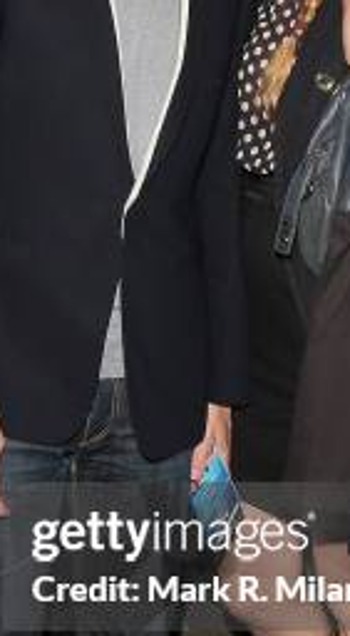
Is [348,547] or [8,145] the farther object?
[348,547]

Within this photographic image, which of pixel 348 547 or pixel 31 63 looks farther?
pixel 348 547

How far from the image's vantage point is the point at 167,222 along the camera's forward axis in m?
2.15

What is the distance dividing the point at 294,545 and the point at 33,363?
784 mm

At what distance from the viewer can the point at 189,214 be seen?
2232 millimetres

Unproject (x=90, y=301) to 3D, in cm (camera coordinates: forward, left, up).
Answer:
(206, 14, 3)

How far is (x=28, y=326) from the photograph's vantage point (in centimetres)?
206

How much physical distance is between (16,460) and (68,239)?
1.32 feet

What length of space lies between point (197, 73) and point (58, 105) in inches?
11.3

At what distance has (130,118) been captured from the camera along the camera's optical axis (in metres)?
2.06

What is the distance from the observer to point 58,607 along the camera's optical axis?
234 cm

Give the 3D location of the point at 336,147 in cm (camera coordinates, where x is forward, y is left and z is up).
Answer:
(206, -28, 29)

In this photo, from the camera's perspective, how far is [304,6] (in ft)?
7.54

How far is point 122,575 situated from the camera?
2.33 meters

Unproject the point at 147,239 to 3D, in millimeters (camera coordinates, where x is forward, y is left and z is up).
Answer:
(2116, 47, 136)

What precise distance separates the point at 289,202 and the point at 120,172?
0.33 meters

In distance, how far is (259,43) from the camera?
7.76 ft

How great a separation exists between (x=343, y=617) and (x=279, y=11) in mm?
1215

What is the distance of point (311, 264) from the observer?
2153 mm

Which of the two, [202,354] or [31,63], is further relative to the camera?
[202,354]

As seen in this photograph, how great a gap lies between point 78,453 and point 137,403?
155 mm
